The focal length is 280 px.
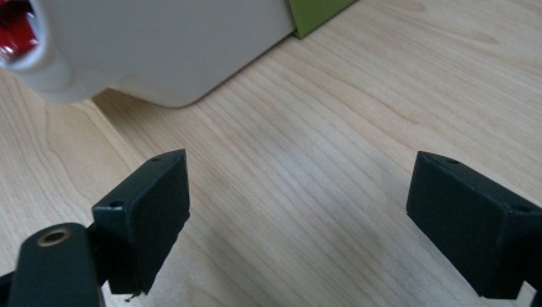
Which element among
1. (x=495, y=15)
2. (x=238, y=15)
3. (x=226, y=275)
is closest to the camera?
(x=226, y=275)

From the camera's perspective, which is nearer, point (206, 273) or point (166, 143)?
point (206, 273)

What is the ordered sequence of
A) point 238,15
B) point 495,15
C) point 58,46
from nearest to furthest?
1. point 58,46
2. point 238,15
3. point 495,15

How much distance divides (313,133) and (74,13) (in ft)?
0.338

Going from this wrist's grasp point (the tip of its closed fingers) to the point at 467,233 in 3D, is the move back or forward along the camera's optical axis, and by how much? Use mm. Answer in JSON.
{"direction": "back", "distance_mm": 42}

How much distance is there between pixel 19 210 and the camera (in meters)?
0.118

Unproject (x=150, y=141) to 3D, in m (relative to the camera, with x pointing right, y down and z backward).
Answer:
(-0.059, -0.006, -0.136)

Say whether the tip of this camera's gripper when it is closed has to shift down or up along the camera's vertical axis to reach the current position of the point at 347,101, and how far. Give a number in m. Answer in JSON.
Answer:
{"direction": "up", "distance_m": 0.034}

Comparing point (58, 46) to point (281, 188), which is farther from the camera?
point (281, 188)

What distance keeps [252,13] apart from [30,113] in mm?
128

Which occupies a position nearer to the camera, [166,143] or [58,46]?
[58,46]

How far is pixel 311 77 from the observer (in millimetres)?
159

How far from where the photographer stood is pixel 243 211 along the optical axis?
0.118 m

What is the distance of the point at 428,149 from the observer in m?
0.135

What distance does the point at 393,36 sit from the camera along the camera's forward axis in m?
0.178

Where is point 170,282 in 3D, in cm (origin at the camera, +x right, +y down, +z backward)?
(-3.7, 4.8, -10.4)

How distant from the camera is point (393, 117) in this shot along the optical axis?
145 mm

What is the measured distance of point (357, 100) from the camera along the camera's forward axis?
150mm

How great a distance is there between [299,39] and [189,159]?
10.4cm

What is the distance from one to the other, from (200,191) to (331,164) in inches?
2.41

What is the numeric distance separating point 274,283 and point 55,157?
11.7 centimetres

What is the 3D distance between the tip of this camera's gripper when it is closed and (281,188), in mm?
15

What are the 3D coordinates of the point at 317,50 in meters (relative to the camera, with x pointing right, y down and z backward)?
(0.029, -0.063, -0.171)

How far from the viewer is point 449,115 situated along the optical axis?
5.73 inches

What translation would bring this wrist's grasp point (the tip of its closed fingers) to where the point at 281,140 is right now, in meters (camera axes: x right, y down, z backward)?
(-0.003, -0.013, -0.024)

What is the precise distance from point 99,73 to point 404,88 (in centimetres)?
14.8

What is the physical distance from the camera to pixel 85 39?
8.8 cm
